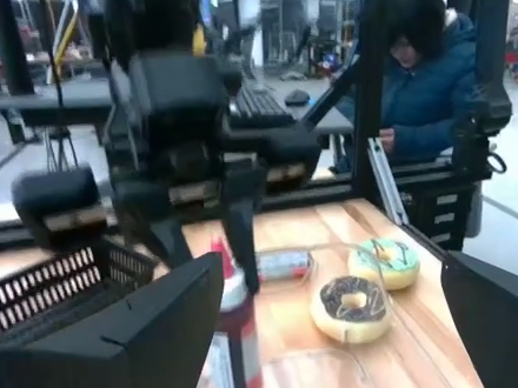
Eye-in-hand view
Relative to the gripper, how far over to the left or right is the black basket at (13,310)? Answer in a sentence. The left-right offset of the black basket at (13,310) with respect to the end effector is 11.8 inches to the left.
In the left-right direction, how far is the red food-colouring bottle at (233,354) from the fingers? Answer in a sentence. The lateral shift required before the jaws line up with the red food-colouring bottle at (233,354) is 2.0 inches to the left.
Checking: how far is the black basket at (13,310) from my camera right now? Answer in a sentence. Looking through the camera, the black basket at (13,310) is about 14.9 inches away.
Guess how far the red food-colouring bottle at (233,354) is from the lens. Answer in a sentence. The range from the camera to the red food-colouring bottle at (233,354) is 9.0 inches.
